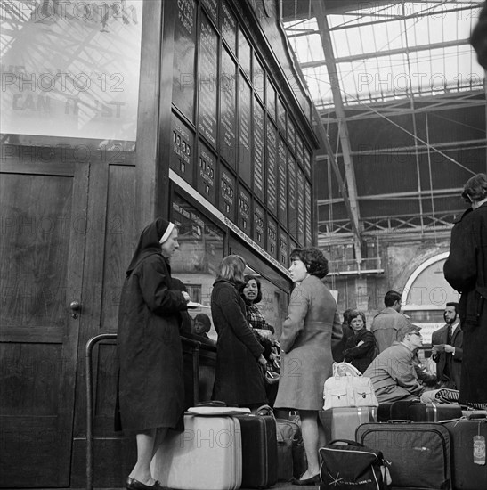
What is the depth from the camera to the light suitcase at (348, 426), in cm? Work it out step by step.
Edge pixels: (321, 424), (377, 420)
Physical size across the line of sight ≈ 39.1 cm
Apparent size = √((377 − 321)² + (424 − 420)²) = 56 px
Focal length ≈ 690 px
Distance from the camera = focal length × physical size ÷ apparent size = 690 × 39.1 ÷ 56 = 481.8 cm
